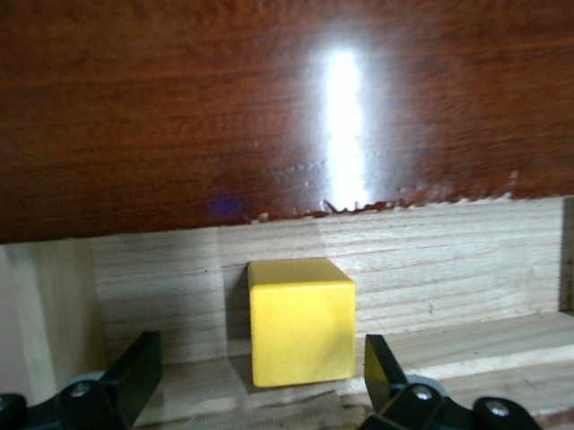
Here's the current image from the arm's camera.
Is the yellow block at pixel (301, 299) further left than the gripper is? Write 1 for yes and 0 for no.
0
